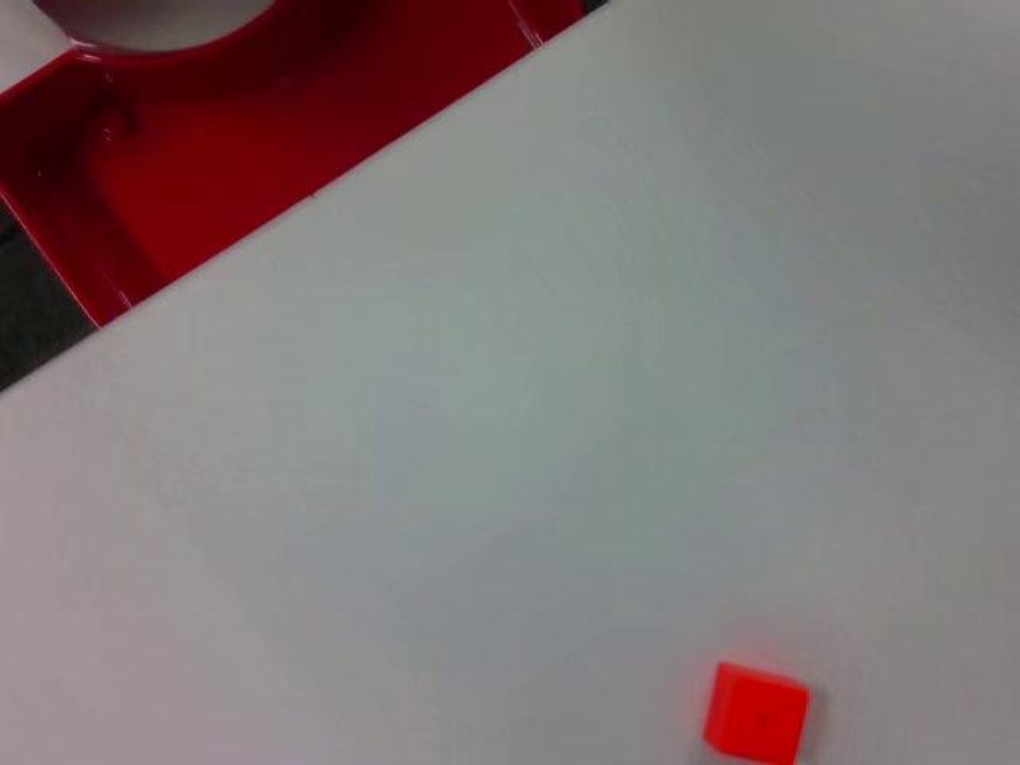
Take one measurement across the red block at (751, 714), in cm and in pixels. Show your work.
True span ≈ 1.7 cm
Endpoints: (712, 705), (802, 726)
Span in the image = √((802 − 712)² + (726 − 705)²) = 92 px
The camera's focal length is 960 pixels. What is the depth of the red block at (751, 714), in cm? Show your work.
Depth = focal length × true span ÷ span in the image = 960 × 1.7 ÷ 92 = 17.7 cm
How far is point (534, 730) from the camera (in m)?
0.192
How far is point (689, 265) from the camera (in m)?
0.198
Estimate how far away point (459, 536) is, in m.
0.192
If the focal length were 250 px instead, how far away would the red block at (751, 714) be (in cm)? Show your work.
Depth = focal length × true span ÷ span in the image = 250 × 1.7 ÷ 92 = 4.6 cm
